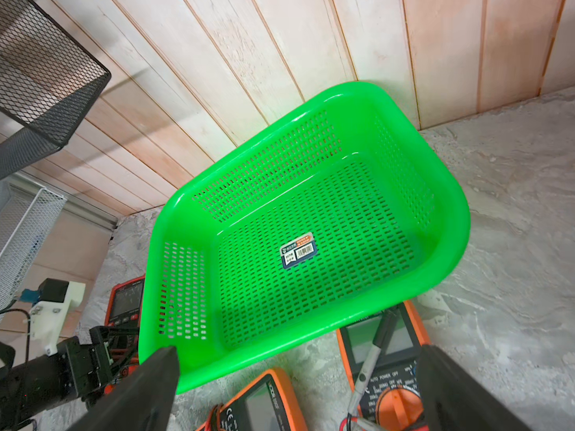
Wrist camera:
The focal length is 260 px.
**Is the green basket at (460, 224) within a radius of 4 inches around the gripper fingertips?**
no

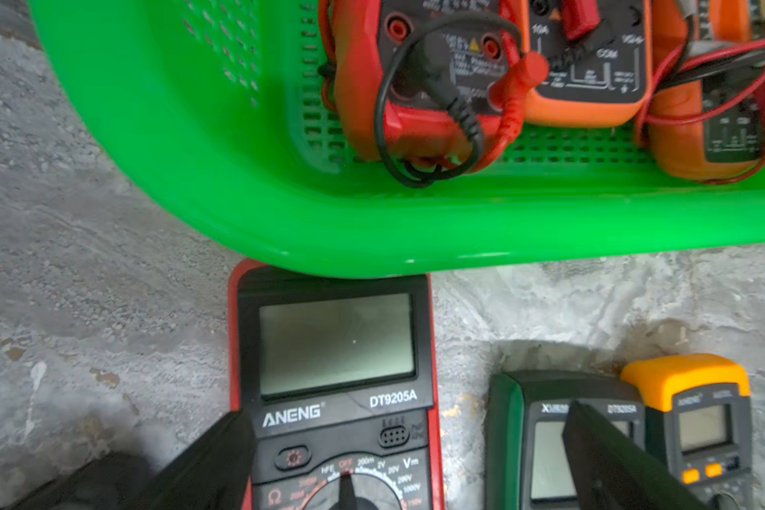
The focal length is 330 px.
**Is the red multimeter at (338, 391) within a radius of 0.8 inches around the gripper fingertips?**
no

